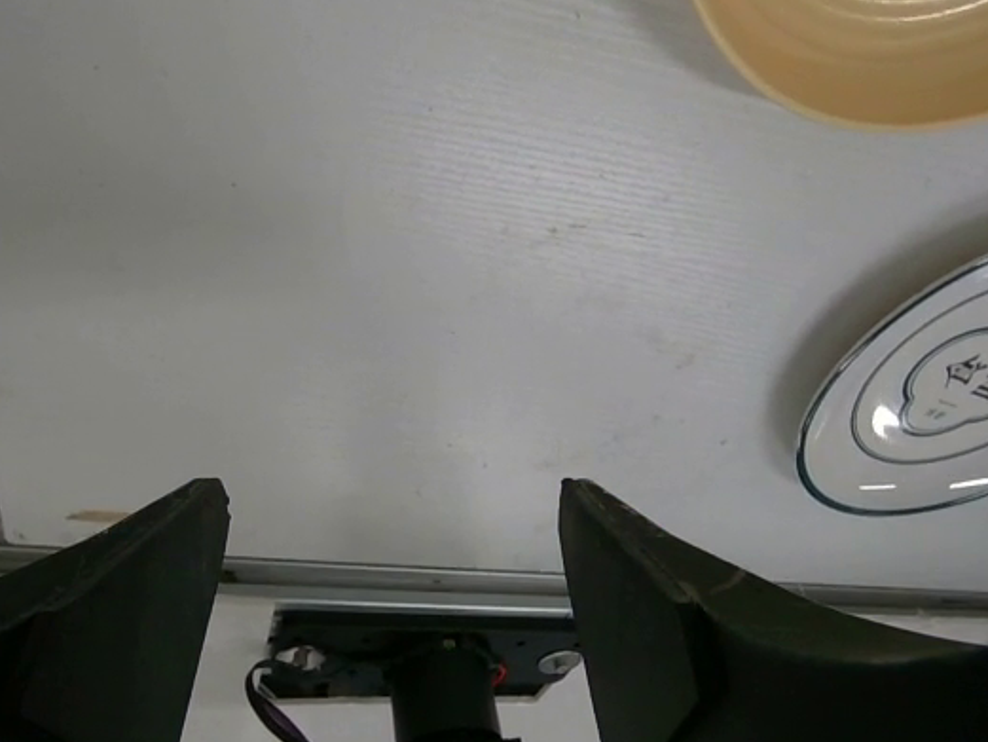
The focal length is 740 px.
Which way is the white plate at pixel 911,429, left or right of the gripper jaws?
right
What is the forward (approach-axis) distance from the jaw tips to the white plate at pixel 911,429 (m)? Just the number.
0.141
